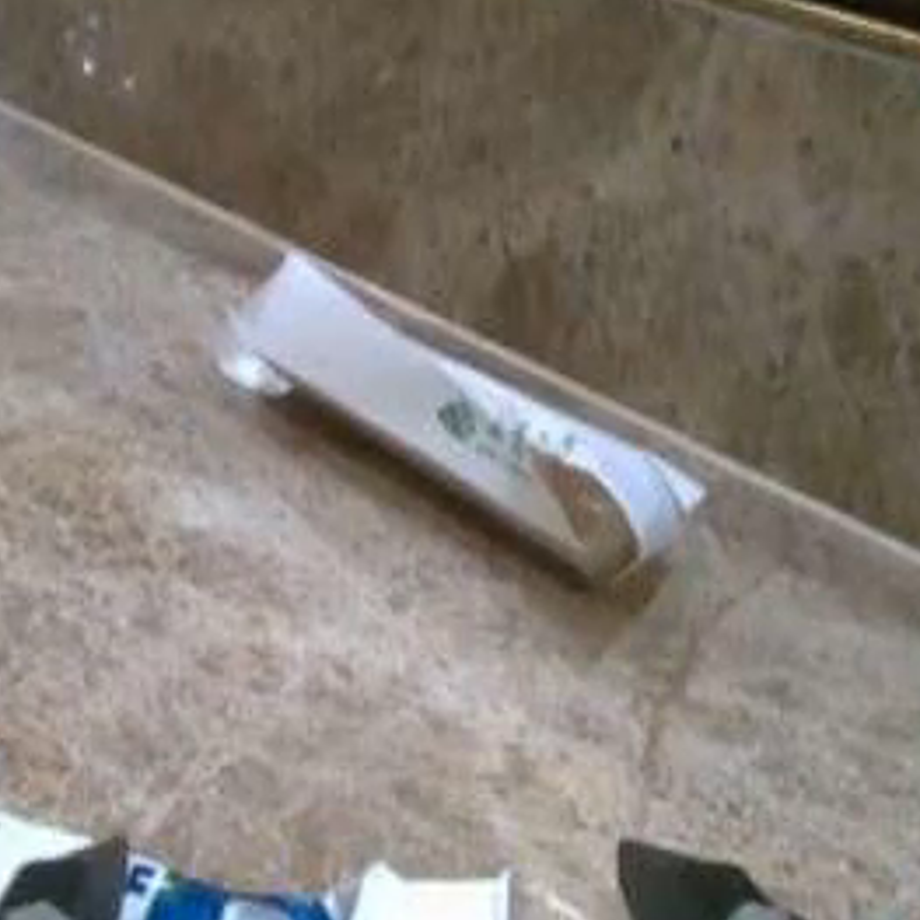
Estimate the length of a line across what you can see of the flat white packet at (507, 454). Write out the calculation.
Physical span ≈ 16.0 cm
Edges: (243, 304), (668, 546)
Span in pixels = √((668 - 243)² + (546 - 304)²) = 489 px
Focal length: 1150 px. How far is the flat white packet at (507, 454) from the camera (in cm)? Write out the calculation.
Distance from the camera = focal length × physical span / span in pixels = 1150 × 16.0 / 489 = 37.6 cm
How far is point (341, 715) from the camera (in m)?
0.292
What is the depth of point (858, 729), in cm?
32.5
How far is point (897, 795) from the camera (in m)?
0.305
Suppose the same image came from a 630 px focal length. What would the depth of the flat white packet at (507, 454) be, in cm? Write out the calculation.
Distance from the camera = focal length × physical span / span in pixels = 630 × 16.0 / 489 = 20.6 cm
